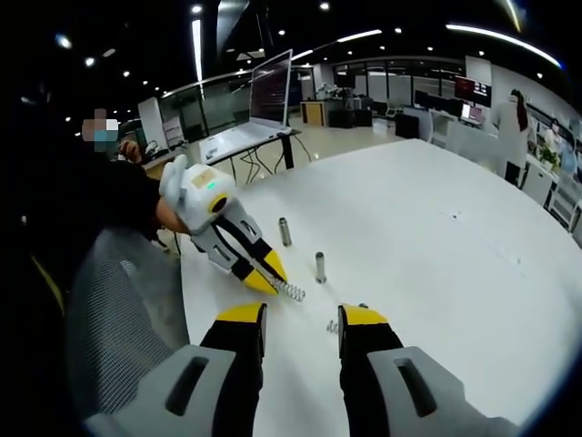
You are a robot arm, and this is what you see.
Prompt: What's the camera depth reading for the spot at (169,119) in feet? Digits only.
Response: 14.0

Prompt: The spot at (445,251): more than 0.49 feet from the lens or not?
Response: Yep

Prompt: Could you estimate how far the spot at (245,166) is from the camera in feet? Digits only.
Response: 9.7

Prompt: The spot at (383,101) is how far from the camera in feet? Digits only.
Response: 14.4

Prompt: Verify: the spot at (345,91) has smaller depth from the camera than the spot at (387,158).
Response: Nope

